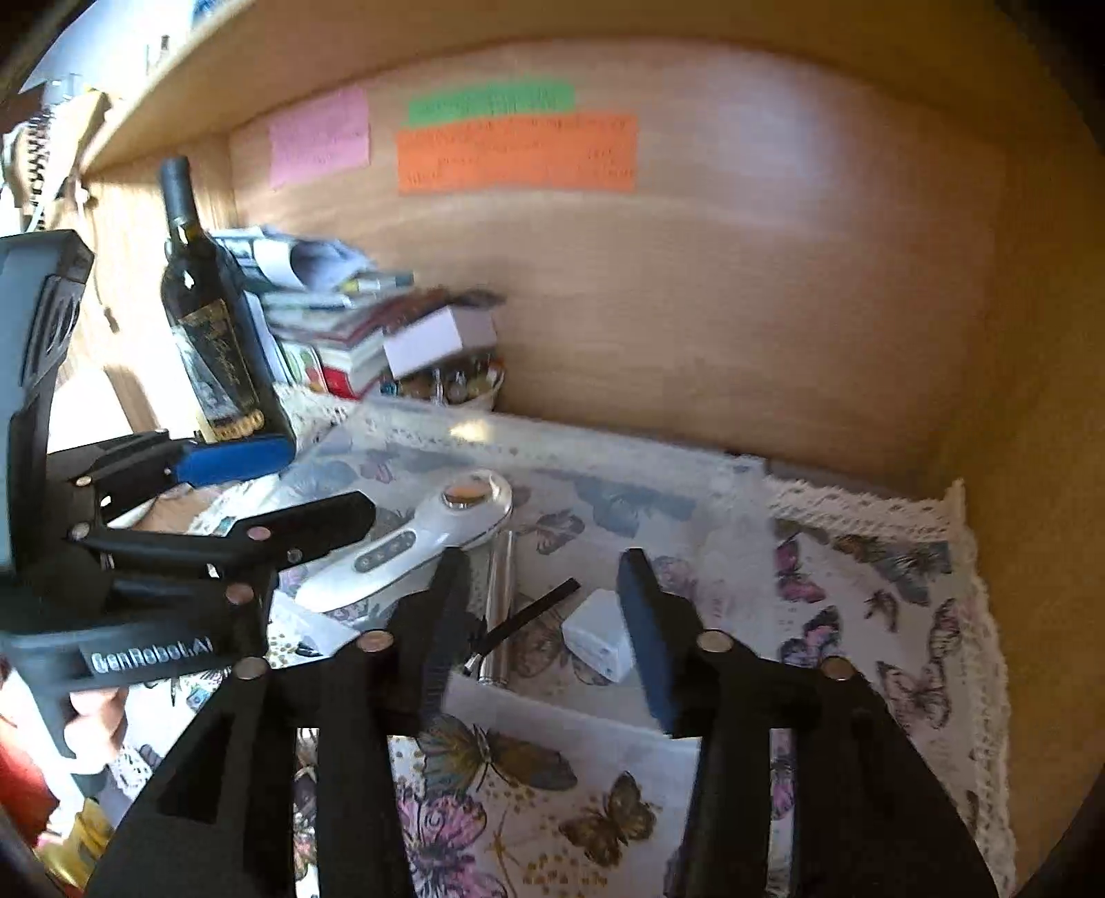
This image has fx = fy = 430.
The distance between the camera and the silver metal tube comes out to 0.201 m.
